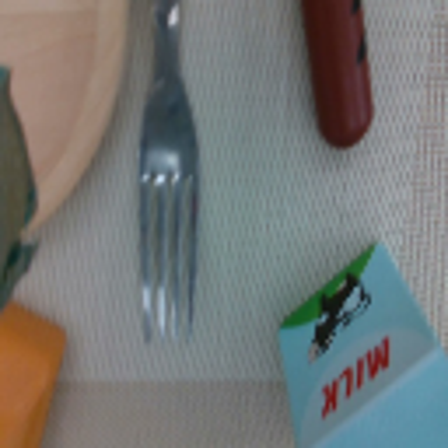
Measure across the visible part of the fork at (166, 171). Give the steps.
Physical size ≈ 2.0 cm
Edge pixels: (141, 171), (197, 171)
Size in the image = 197 − 141 = 56 px
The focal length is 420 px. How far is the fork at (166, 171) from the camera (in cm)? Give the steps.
Distance = focal length × physical size ÷ size in the image = 420 × 2.0 ÷ 56 = 15.0 cm
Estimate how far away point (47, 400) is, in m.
0.164
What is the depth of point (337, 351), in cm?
13.9
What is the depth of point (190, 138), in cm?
15.4
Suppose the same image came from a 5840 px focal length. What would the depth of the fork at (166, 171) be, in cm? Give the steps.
Distance = focal length × physical size ÷ size in the image = 5840 × 2.0 ÷ 56 = 208.6 cm
